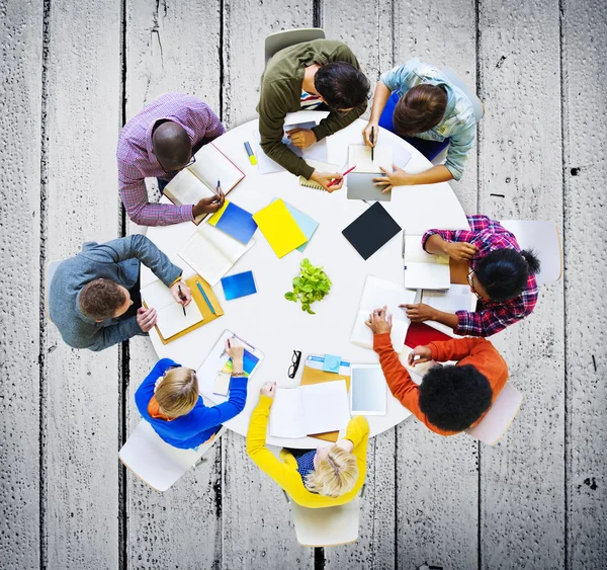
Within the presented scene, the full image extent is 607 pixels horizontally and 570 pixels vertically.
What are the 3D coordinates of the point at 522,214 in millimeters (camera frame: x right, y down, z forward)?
(1203, -389, 2736)

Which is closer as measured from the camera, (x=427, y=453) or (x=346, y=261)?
(x=346, y=261)

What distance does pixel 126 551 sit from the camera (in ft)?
9.00

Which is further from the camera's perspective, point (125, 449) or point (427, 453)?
point (427, 453)

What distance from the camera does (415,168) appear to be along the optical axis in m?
2.08

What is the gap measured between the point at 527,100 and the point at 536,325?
1229mm

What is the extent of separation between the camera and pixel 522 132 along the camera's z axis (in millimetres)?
2727

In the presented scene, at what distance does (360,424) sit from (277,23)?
214cm

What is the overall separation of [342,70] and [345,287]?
0.83 m

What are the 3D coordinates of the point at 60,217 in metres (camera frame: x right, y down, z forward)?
(-1.32, -0.37, 2.71)

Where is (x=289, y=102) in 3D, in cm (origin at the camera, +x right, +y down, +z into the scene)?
(-5, -73, 199)

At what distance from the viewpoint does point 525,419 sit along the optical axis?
273 cm

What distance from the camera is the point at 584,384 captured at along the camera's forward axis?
8.96 ft

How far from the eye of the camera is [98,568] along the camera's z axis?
274 centimetres

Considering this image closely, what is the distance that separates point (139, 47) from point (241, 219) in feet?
4.53

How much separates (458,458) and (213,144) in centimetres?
207

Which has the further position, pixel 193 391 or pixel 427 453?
pixel 427 453

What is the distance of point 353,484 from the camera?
6.25ft

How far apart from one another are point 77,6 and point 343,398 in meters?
2.52

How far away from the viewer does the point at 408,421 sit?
8.90ft

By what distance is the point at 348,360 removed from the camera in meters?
2.02
